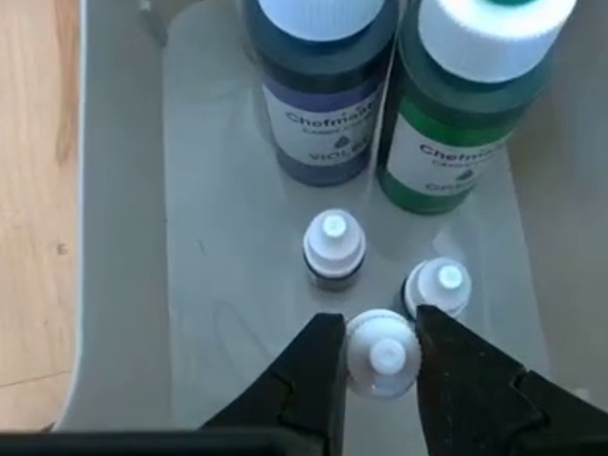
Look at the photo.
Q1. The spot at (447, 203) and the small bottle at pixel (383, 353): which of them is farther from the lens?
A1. The spot at (447, 203)

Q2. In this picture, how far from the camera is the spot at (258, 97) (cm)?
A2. 19.1cm

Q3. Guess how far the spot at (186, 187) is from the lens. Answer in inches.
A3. 7.2in

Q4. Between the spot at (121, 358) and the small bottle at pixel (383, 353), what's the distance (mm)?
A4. 74mm

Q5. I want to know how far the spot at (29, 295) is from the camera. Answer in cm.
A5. 17.6cm

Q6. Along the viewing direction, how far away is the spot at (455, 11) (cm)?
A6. 9.0cm

